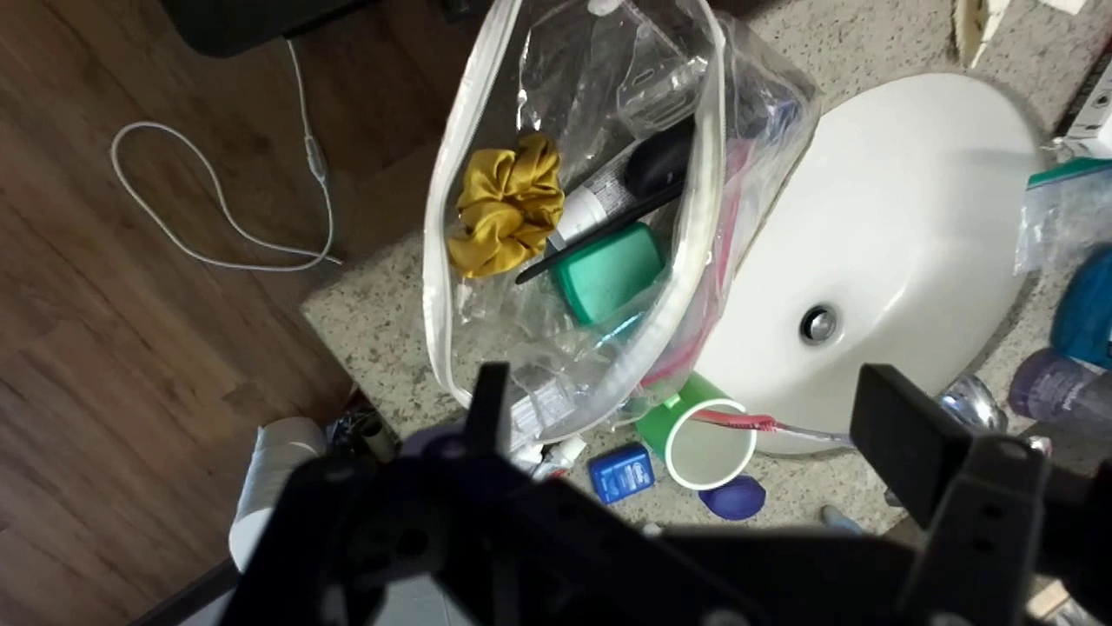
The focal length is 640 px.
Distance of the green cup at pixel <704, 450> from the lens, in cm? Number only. 50.2
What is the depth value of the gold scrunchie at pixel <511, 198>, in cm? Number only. 39.0
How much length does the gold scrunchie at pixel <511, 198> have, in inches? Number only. 3.4
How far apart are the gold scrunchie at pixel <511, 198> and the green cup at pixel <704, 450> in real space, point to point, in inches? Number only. 10.0
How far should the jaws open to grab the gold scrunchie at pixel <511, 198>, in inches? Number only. 2.4
